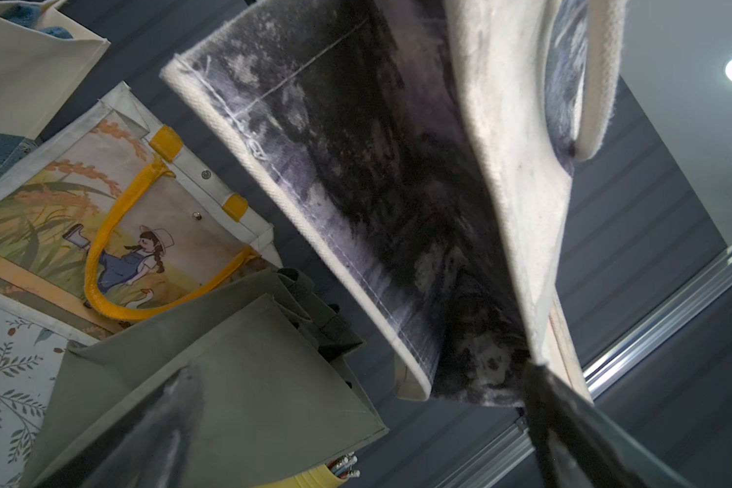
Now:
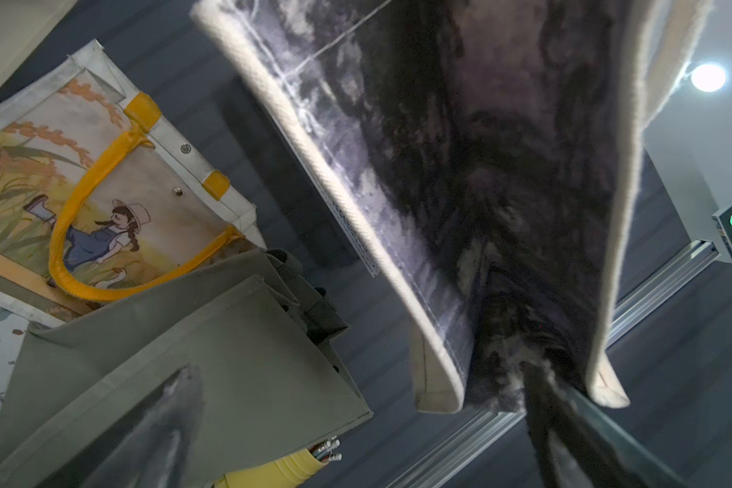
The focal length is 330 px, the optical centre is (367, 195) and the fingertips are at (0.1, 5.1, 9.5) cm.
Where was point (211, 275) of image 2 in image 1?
[226, 295]
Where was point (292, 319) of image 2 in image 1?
[302, 335]
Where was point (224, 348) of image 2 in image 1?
[238, 364]
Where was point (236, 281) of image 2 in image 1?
[249, 300]
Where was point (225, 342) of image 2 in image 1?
[239, 358]
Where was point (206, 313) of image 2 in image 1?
[221, 331]
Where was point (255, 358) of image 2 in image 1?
[268, 374]
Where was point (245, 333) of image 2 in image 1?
[258, 350]
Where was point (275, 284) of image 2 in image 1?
[285, 302]
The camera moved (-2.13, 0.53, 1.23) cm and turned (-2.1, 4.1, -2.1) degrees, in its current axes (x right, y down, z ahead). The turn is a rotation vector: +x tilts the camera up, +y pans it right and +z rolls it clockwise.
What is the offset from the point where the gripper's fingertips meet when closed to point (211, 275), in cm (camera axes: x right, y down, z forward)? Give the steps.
In image 1: (226, 295)
Lens distortion: small
Without the rotation = (226, 295) rotated by (2.1, -4.1, 2.1) degrees = (195, 279)
Parallax in x = 195 − 211 = -16 px
Pixels from centre = 195 − 367 = -172 px
Depth = (focal length × move right − pixels from centre × move ahead) ÷ parallax = (330 × (-2.13) − (-172) × 1.23) ÷ (-16) = (-702.9 − (-211.56)) ÷ (-16) = -491.34 ÷ (-16) = 30.7 cm
Right of the camera ≈ -14.5 cm
Down from the camera ≈ 6.9 cm
Offset = (right, down, depth) − fingertips = (-14.5, 6.9, 30.7) − (0.1, 5.1, 9.5) = (-14.6, 1.8, 21.2) cm
Between the fingers? no
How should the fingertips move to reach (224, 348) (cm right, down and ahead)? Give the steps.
In image 1: (238, 364)
Lens distortion: small
Without the rotation = (238, 364) rotated by (2.1, -4.1, 2.1) degrees = (207, 349)
Parallax in x = 207 − 224 = -17 px
Pixels from centre = 207 − 367 = -160 px
Depth = (focal length × move right − pixels from centre × move ahead) ÷ parallax = (330 × (-2.13) − (-160) × 1.23) ÷ (-17) = (-702.9 − (-196.8)) ÷ (-17) = -506.1 ÷ (-17) = 29.8 cm
Right of the camera ≈ -13.0 cm
Down from the camera ≈ 12.9 cm
Offset = (right, down, depth) − fingertips = (-13.0, 12.9, 29.8) − (0.1, 5.1, 9.5) = (-13.1, 7.8, 20.3) cm
Between the fingers? no
